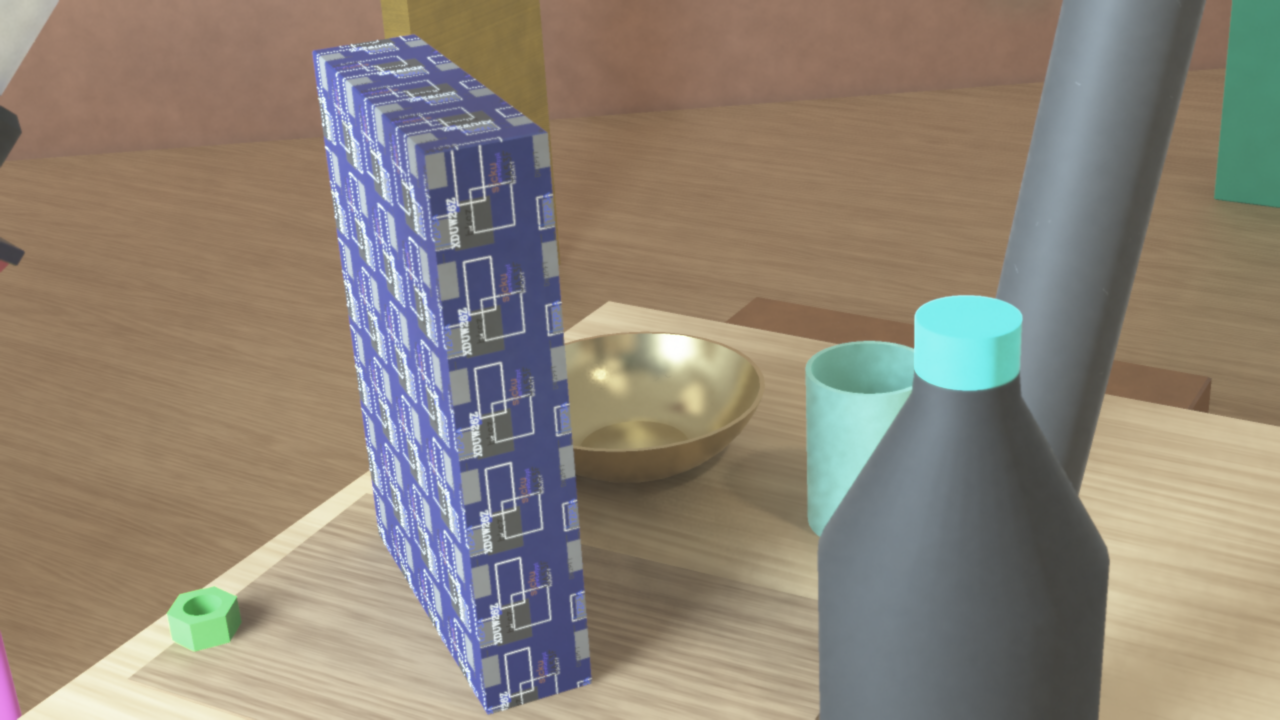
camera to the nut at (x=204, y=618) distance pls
91.2 cm

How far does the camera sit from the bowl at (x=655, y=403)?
113.1 cm

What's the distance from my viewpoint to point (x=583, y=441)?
109.9 cm

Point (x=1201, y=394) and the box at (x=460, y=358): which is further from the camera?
point (x=1201, y=394)

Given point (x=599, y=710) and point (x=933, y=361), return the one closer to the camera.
point (x=933, y=361)

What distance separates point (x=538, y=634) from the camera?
84.5 cm

